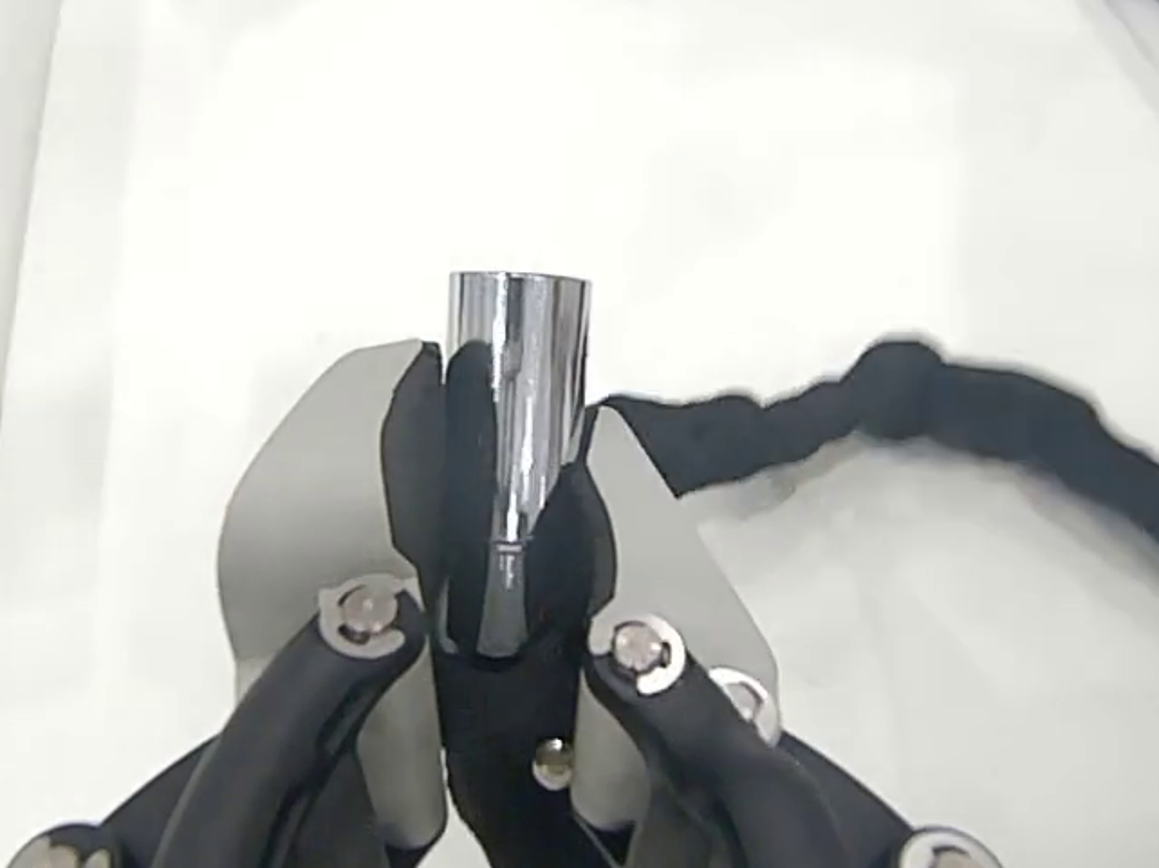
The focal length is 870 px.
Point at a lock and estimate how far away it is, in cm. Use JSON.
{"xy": [515, 406], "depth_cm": 12.1}
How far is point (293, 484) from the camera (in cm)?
10.2
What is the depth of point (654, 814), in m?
0.09
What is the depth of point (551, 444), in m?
0.12
